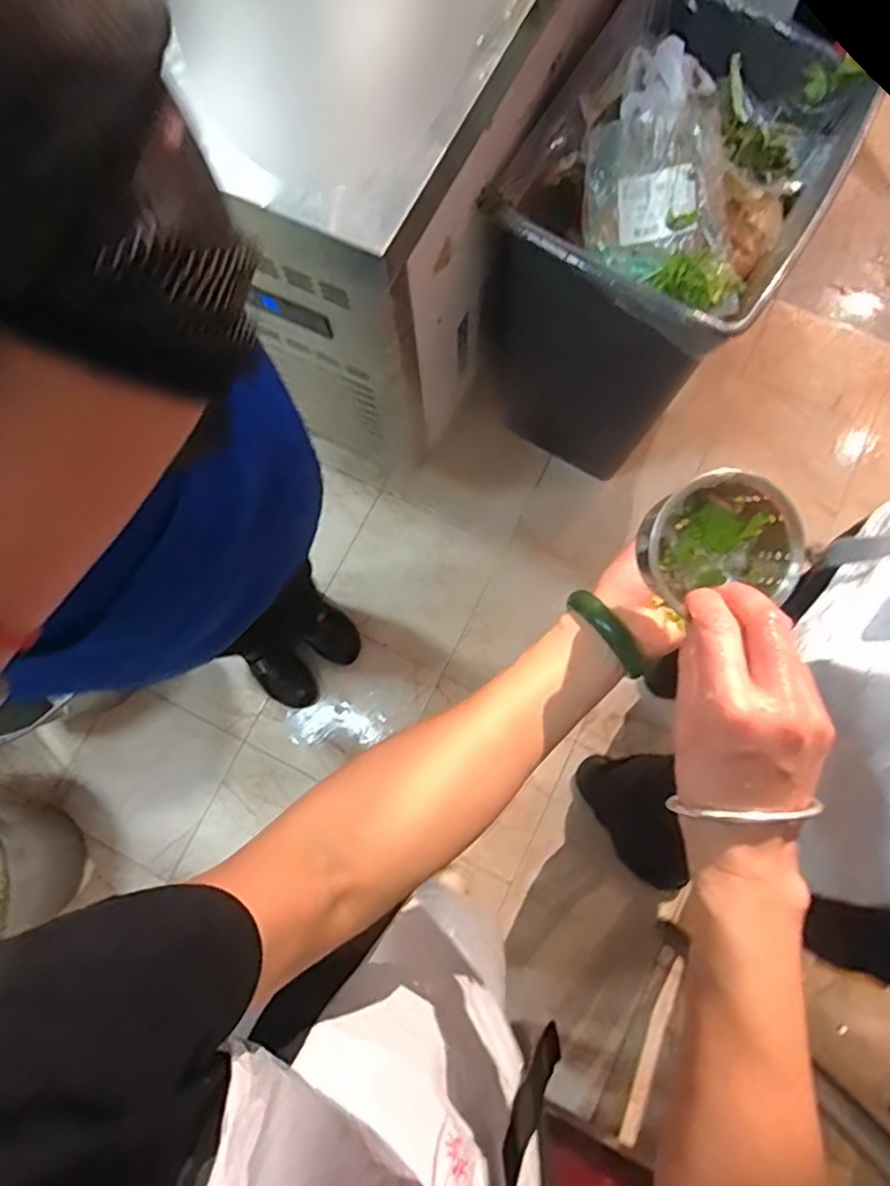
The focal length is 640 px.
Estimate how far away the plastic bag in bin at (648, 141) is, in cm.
86.9
